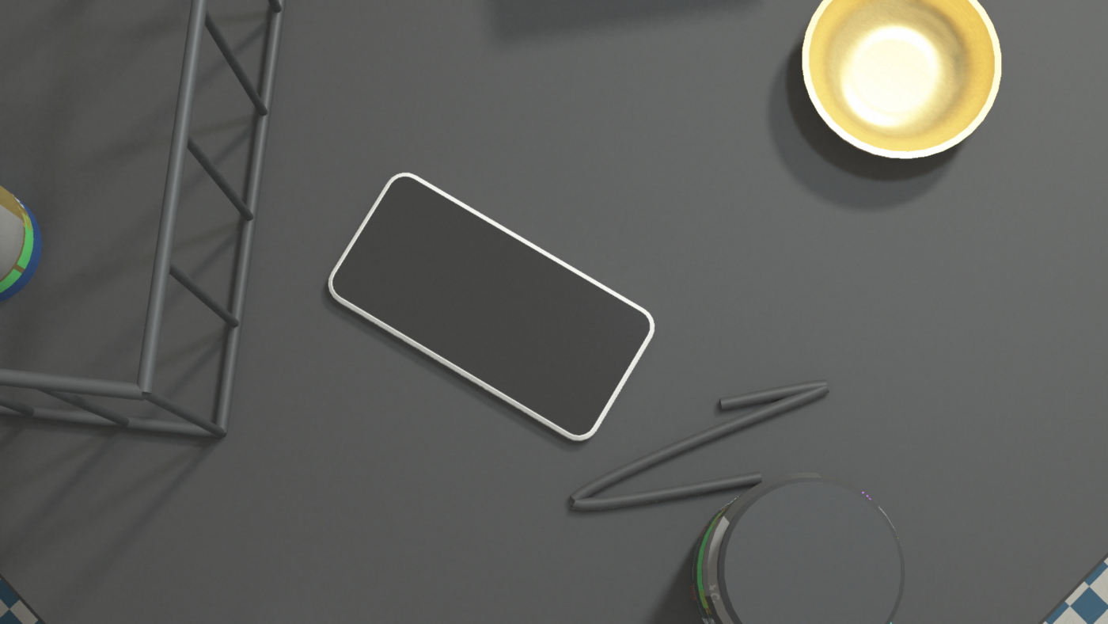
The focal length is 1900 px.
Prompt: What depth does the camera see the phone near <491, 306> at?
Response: Around 900mm

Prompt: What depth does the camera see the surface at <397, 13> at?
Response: Around 931mm

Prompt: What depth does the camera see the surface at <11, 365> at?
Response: Around 905mm

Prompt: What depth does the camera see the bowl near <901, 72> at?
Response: Around 921mm

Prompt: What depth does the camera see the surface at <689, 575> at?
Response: Around 888mm

